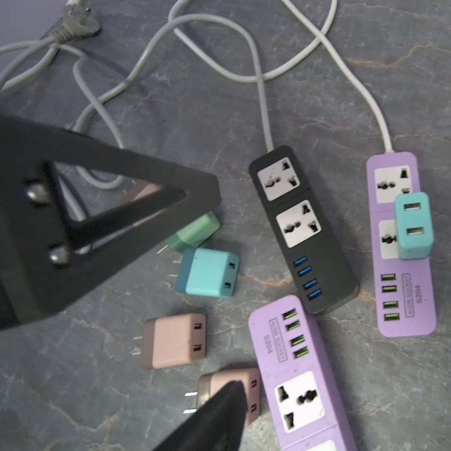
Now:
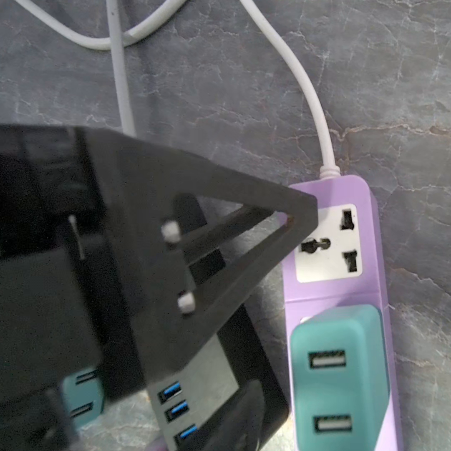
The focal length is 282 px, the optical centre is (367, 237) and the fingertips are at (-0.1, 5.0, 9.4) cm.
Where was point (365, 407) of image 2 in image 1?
[429, 224]
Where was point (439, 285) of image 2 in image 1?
[449, 218]
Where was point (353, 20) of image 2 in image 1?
[401, 80]
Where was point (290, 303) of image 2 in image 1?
[373, 212]
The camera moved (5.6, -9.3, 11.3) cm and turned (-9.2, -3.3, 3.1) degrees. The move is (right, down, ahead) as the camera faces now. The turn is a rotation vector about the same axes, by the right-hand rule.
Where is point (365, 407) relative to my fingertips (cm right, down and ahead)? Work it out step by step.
In image 1: (429, 224)
Lens distortion: small
With the camera's turn undone = (429, 224) rotated by (9.2, 3.3, -3.1) degrees = (446, 173)
Shift in y = 173 - 407 = -234 px
Pixels from centre = 173 - 237 = -64 px
Depth = (focal length · move down - pixels from centre · move ahead) / shift = (282 · (-9.3) - (-64) · 11.3) / (-234) = (-2622.6 - (-723.2)) / (-234) = -1899.4 / (-234) = 8.1 cm
Right of the camera ≈ -0.1 cm
Down from the camera ≈ 4.6 cm
From the fingertips = (right, down, depth) - fingertips = (-0.1, 4.6, 8.1) - (-0.1, 5.0, 9.4) = (0.0, -0.4, -1.3) cm
Between the fingers? yes
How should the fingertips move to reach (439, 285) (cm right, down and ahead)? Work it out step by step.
In image 1: (449, 218)
Lens distortion: small
With the camera's turn undone = (449, 218) rotated by (9.2, 3.3, -3.1) degrees = (467, 166)
Shift in y = 166 - 285 = -119 px
Pixels from centre = 166 - 237 = -71 px
Depth = (focal length · move down - pixels from centre · move ahead) / shift = (282 · (-9.3) - (-71) · 11.3) / (-119) = (-2622.6 - (-802.3)) / (-119) = -1820.3 / (-119) = 15.3 cm
Right of the camera = (x - centre x) · depth / focal length = (439 - 367) · 15.3 / 282 = 3.9 cm
Down from the camera = (y - centre y) · depth / focal length = (285 - 237) · 15.3 / 282 = 2.6 cm
From the fingertips = (right, down, depth) - fingertips = (3.9, 2.6, 15.3) - (-0.1, 5.0, 9.4) = (4.0, -2.4, 5.9) cm
Between the fingers? no
